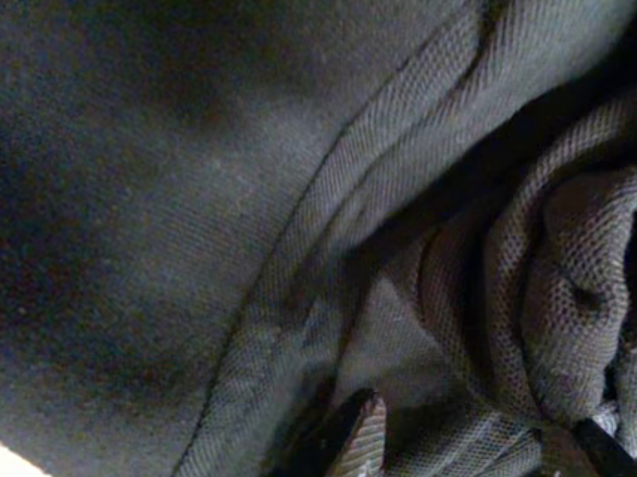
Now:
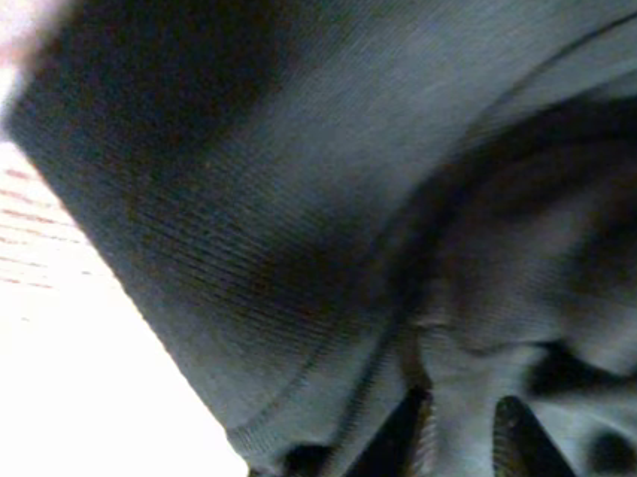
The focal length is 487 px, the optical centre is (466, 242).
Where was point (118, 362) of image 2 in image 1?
out of view
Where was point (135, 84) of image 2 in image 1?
out of view
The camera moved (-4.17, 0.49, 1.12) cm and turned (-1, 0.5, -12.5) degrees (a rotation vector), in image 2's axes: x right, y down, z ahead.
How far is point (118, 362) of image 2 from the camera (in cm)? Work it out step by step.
Same point in image 1: out of view, so can't triangulate
Depth by eye ≈ 10.9 cm
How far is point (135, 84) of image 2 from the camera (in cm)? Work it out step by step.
Same point in image 1: out of view, so can't triangulate
Depth by eye ≈ 7.5 cm
